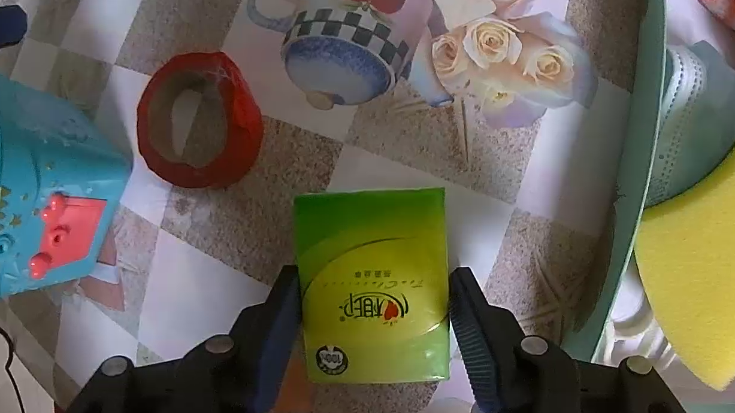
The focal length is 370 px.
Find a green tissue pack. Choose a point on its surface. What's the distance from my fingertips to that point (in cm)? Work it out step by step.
Where the fingertips would meet: pixel (375, 278), depth ≈ 12.9 cm
Green tissue pack: pixel (371, 251), depth ≈ 10.7 cm
Ahead = object depth − fingertip depth = 10.7 − 12.9 = -2.2 cm
Right of the fingertips ≈ -0.1 cm
Down from the fingertips ≈ -1.5 cm
Distance = √(ahead² + right² + down²) = √((-2.2)² + (-0.1)² + (-1.5)²) = 2.7 cm
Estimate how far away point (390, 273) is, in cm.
10.5
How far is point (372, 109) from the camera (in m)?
0.133
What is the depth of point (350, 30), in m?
0.135
